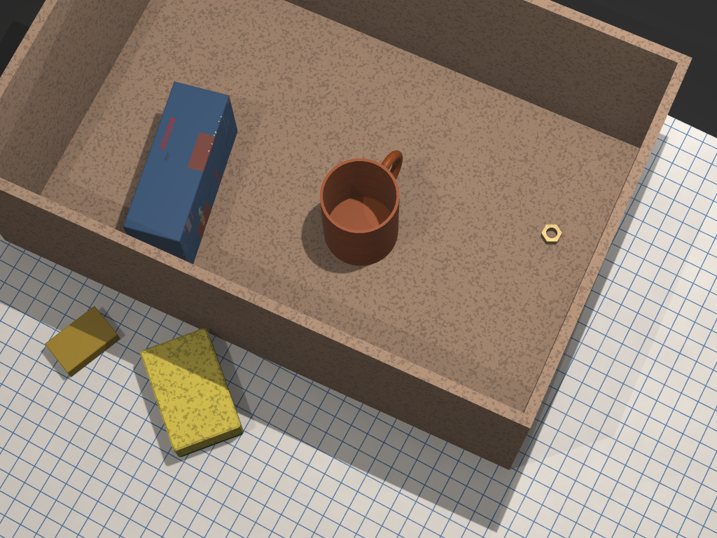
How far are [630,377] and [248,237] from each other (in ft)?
1.434

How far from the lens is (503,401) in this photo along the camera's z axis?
1.525 metres

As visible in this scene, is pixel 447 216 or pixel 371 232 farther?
pixel 447 216

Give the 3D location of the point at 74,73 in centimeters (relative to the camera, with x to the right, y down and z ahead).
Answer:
(-30.3, -20.8, 155.0)

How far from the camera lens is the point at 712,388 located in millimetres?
1529

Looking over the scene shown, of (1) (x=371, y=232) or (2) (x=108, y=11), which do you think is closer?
(1) (x=371, y=232)

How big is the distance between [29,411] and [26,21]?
1049mm

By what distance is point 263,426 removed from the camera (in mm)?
1523

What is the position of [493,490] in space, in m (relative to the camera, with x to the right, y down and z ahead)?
(0.140, 0.228, 1.500)

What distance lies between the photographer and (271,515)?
1495mm

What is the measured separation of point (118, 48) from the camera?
1642mm

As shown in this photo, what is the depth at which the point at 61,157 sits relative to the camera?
5.296 ft

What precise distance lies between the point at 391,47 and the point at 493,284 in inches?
11.88

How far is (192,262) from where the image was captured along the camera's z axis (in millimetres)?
1569

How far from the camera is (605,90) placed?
1.521 metres

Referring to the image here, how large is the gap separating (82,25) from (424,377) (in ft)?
1.760
